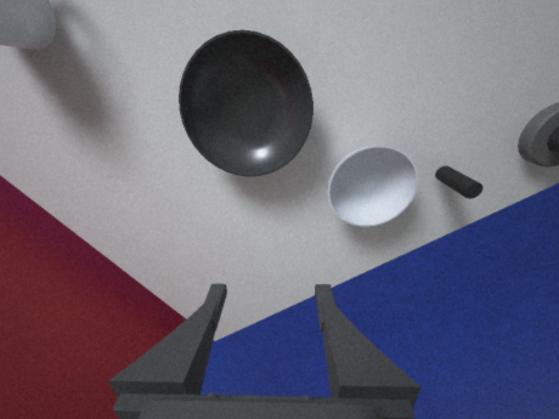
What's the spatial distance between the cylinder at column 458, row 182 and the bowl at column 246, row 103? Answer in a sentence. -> The estimated distance from the bowl at column 246, row 103 to the cylinder at column 458, row 182 is 32.4 cm.
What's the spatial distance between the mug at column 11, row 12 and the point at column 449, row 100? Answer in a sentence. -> The estimated distance from the point at column 449, row 100 to the mug at column 11, row 12 is 55.4 cm.
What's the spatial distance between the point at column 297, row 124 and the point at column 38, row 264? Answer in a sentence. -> The estimated distance from the point at column 38, row 264 to the point at column 297, row 124 is 56.3 cm.
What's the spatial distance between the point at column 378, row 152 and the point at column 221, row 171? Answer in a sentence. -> The estimated distance from the point at column 221, row 171 to the point at column 378, row 152 is 25.4 cm.
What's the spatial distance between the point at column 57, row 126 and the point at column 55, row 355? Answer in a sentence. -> The estimated distance from the point at column 55, row 355 to the point at column 57, row 126 is 39.6 cm.
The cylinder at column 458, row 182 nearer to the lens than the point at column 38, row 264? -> yes
